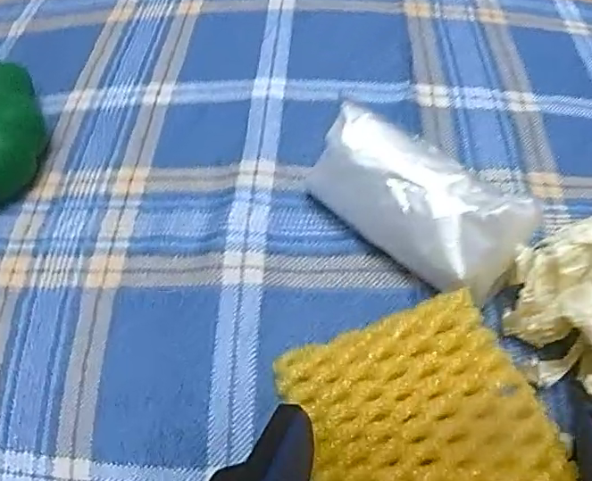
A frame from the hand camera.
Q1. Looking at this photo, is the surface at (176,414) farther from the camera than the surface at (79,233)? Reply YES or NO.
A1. NO

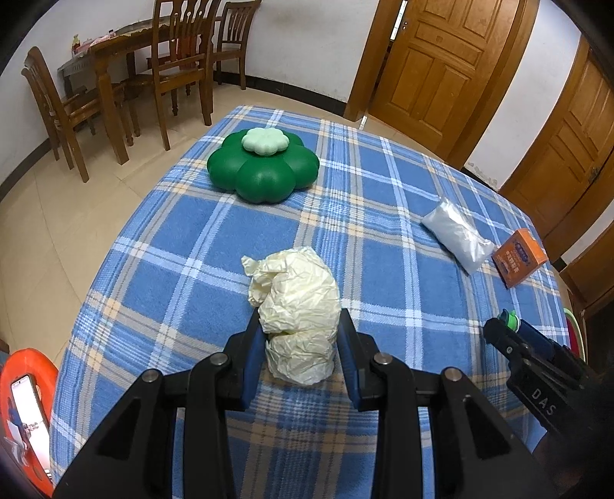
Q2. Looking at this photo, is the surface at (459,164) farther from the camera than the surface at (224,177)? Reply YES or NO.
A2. YES

